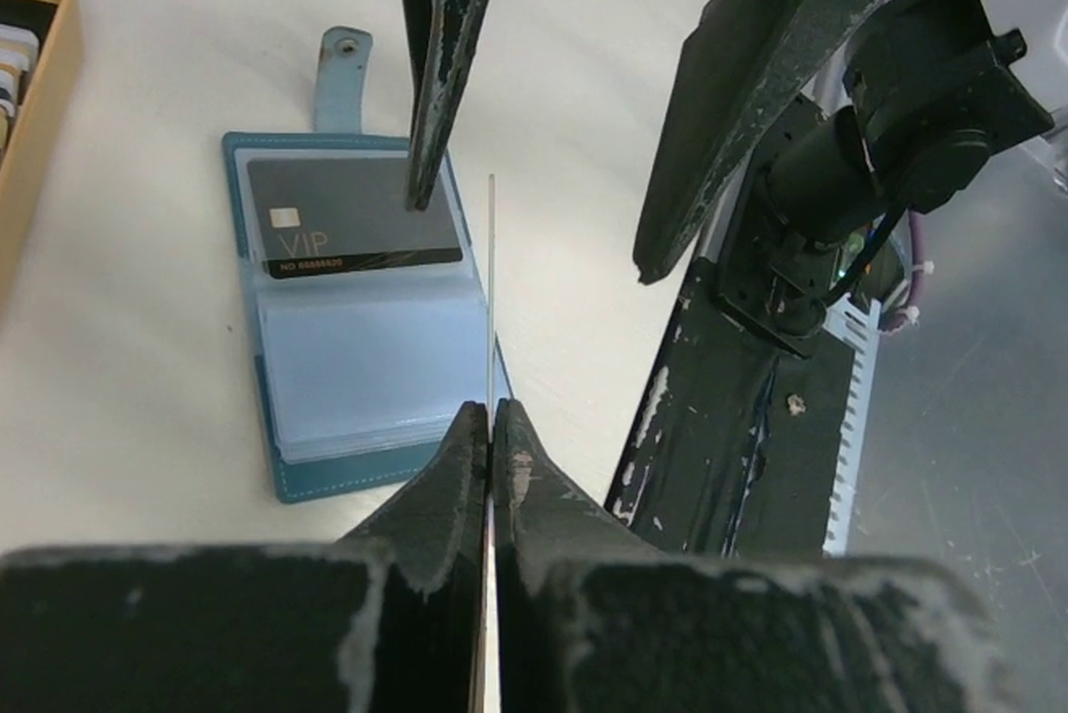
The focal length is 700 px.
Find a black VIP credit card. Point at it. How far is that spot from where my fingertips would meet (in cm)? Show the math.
Where the fingertips would meet: pixel (492, 413), depth ~ 14.9 cm
Black VIP credit card: pixel (340, 221), depth ~ 29.5 cm
Ahead = object depth - fingertip depth = 29.5 - 14.9 = 14.6 cm
Right of the fingertips ~ -6.6 cm
Down from the fingertips ~ -6.2 cm
Distance = sqrt(ahead**2 + right**2 + down**2) = sqrt(14.6**2 + (-6.6)**2 + (-6.2)**2) = 17.2 cm
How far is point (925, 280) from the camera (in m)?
0.45
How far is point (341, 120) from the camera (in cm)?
32.2
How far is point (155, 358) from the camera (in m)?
0.26
